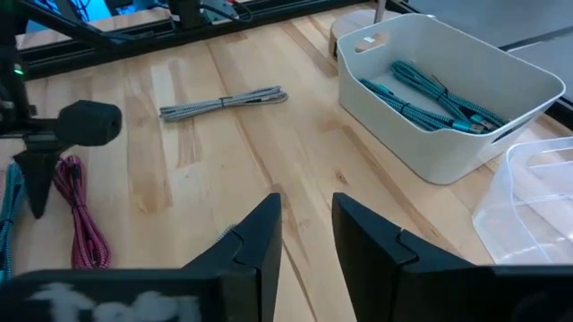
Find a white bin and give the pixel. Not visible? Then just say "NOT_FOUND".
(448, 98)

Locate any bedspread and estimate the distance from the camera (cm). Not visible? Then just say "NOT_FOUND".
NOT_FOUND

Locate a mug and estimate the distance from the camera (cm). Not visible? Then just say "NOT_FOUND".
NOT_FOUND

